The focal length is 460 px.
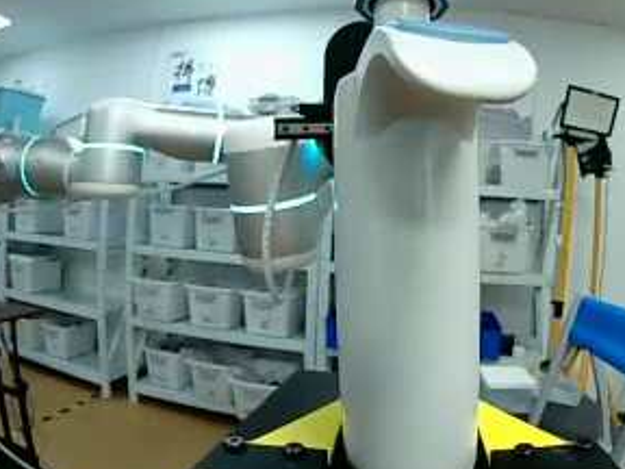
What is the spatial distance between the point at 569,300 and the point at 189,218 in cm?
226.7

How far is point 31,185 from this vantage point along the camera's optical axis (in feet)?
2.664

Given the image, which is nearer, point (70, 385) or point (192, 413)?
point (192, 413)

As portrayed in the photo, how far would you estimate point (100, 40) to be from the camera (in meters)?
3.389

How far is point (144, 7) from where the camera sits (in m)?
2.961

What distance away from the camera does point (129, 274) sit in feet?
8.375

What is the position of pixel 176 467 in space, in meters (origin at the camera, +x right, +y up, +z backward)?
(-0.676, -1.050, -1.863)

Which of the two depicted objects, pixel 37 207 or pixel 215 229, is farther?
pixel 37 207

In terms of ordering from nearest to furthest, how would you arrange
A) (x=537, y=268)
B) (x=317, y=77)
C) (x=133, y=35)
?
(x=537, y=268), (x=317, y=77), (x=133, y=35)

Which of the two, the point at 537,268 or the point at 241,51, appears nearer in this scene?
the point at 537,268

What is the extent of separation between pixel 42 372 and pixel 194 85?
2.339 m

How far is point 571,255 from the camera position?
2.376 metres

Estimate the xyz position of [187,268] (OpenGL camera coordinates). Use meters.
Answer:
(-0.836, -0.216, -2.966)

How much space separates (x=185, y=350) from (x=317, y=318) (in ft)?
3.071

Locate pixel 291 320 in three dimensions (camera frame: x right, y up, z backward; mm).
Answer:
(-117, -448, -2398)

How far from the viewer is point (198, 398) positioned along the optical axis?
2444mm

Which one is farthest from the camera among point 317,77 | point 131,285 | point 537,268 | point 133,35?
point 133,35

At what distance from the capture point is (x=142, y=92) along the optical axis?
3.215m

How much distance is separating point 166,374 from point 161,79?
2059mm

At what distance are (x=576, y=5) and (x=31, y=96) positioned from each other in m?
4.015

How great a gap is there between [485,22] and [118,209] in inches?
104.44

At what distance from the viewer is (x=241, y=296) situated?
253.6 cm

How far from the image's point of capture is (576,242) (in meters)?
2.372
